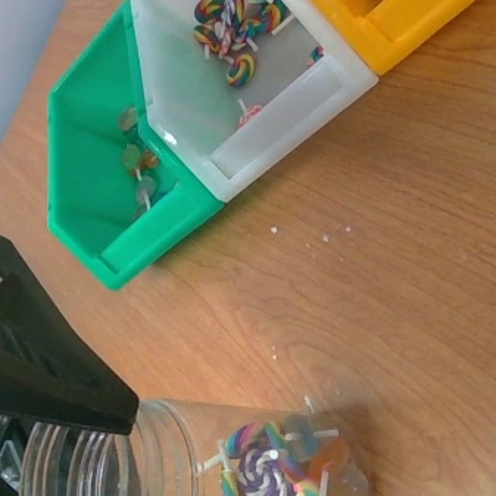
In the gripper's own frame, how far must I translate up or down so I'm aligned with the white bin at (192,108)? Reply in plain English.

The gripper's vertical error to the white bin at (192,108), expressed in its own frame, is 4.5 centimetres down.

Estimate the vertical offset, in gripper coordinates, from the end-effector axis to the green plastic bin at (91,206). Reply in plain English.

The up/down offset of the green plastic bin at (91,206) from the tool axis, in the end effector's frame, is 13.2 centimetres down.

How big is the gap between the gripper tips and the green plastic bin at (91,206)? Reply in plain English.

Measured at the fingertips, my distance to the green plastic bin at (91,206) is 35.8 centimetres.

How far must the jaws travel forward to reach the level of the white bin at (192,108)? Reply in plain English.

The approach depth from the fingertips to the white bin at (192,108) is about 28.9 centimetres.

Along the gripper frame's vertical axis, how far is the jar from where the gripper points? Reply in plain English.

To line the gripper up with the jar in its own frame, it must move 10.6 centimetres down.

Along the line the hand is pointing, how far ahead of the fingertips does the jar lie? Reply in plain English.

The forward offset of the jar from the gripper's fingertips along the approach axis is 6.7 centimetres.

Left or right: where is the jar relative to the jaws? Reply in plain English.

From the hand's current position, the jar is to the left.

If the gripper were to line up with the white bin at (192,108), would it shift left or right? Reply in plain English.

The lateral correction needed for the white bin at (192,108) is to the left.

